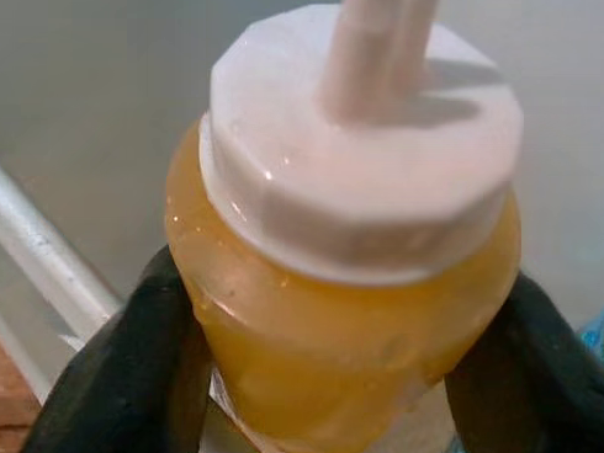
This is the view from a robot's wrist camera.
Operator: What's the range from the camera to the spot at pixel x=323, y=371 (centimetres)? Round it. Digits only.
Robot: 6
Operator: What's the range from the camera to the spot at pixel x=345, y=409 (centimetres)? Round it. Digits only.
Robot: 7
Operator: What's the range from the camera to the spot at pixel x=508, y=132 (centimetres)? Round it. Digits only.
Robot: 6
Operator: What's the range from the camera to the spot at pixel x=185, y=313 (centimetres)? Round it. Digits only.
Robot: 7
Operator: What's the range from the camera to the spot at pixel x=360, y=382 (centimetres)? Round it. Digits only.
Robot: 6
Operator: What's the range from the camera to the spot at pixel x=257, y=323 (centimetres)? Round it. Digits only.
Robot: 6
